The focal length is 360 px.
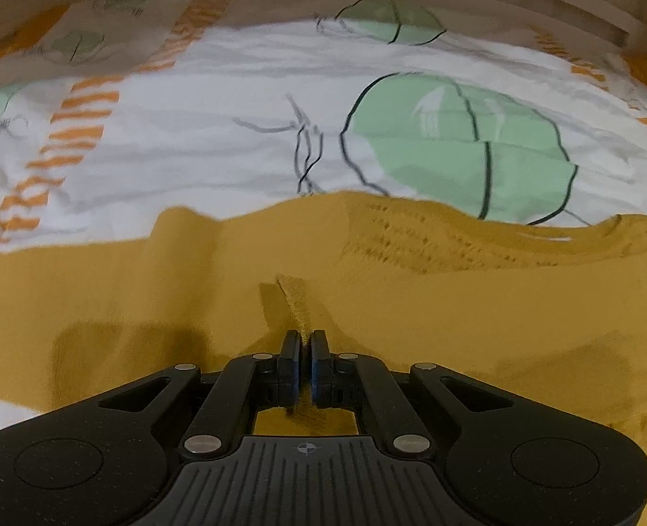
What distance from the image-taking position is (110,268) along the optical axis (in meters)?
0.18

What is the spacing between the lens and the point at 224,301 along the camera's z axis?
0.592 feet

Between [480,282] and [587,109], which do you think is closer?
[480,282]

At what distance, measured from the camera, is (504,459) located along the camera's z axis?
0.05 meters

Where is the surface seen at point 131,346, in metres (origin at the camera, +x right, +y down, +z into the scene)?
(-0.092, 0.040, 0.149)

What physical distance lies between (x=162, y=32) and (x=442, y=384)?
0.77 metres

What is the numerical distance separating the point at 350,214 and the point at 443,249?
0.06 meters

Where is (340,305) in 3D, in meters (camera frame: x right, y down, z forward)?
(0.009, 0.021, 0.180)

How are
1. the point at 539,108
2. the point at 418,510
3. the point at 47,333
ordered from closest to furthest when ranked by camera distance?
the point at 418,510
the point at 47,333
the point at 539,108

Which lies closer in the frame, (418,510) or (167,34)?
(418,510)

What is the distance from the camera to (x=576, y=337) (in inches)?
6.32

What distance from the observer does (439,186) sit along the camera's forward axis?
0.847ft

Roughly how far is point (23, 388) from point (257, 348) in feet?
0.45

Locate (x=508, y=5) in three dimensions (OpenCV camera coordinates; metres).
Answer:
(0.527, -0.708, 0.686)

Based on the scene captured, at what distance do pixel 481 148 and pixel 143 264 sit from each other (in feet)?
0.90

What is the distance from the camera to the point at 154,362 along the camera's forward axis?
146 mm

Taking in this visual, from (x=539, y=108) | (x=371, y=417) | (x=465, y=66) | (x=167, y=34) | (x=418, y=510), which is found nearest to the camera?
(x=418, y=510)

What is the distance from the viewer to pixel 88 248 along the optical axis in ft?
0.64

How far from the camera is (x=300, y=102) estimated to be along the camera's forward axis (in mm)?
326

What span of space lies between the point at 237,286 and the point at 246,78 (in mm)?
255

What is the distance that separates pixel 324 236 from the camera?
211mm

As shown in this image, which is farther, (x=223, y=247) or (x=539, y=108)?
(x=539, y=108)

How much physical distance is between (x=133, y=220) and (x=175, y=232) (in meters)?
0.05
